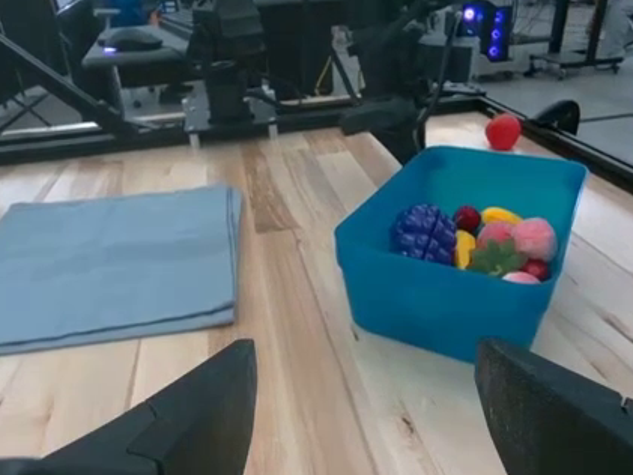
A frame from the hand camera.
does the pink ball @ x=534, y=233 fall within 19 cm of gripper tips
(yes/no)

No

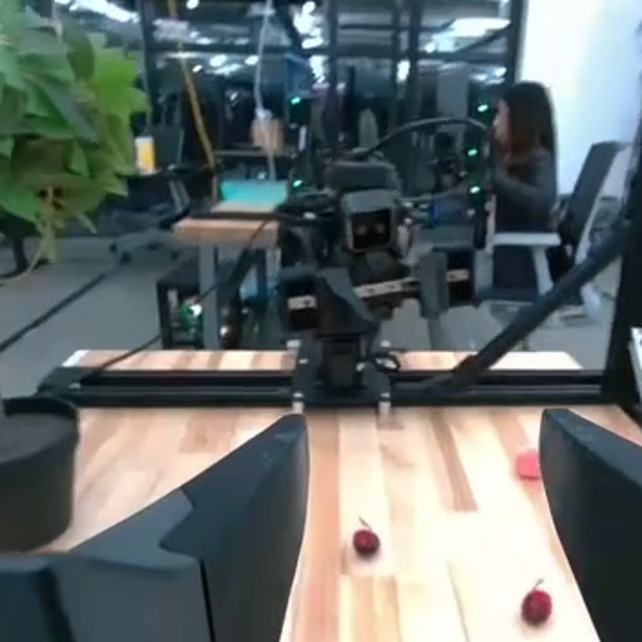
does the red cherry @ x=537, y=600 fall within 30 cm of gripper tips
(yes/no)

No

